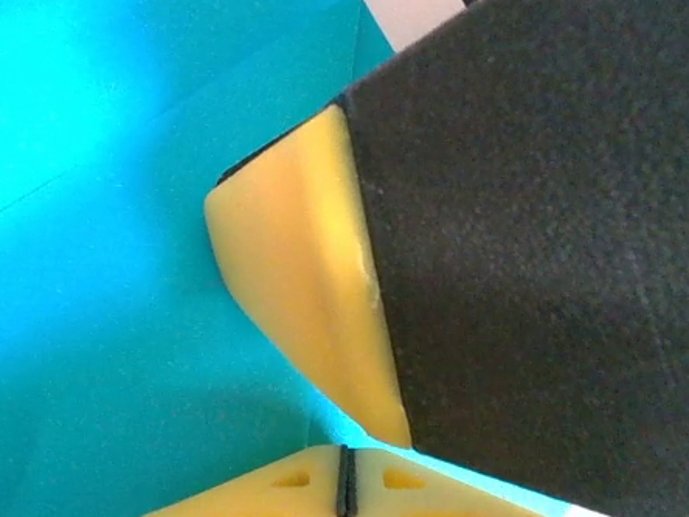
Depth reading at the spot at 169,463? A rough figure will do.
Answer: Estimated at 3 in.
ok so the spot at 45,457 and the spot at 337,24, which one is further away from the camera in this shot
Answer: The spot at 337,24 is deeper.
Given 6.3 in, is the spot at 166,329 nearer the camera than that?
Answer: yes
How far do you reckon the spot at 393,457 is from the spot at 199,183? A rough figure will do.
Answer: It comes to 2 in.
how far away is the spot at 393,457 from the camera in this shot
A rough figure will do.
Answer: Roughly 3 in.
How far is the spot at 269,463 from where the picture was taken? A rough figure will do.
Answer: 4 in, roughly.
